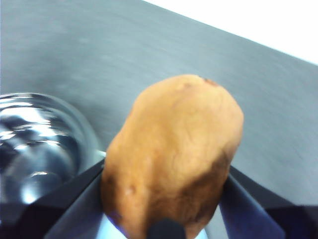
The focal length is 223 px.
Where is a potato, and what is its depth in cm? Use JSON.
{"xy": [171, 157], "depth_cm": 7.9}
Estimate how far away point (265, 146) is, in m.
0.514
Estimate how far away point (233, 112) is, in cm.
9.4
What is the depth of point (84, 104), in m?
0.510
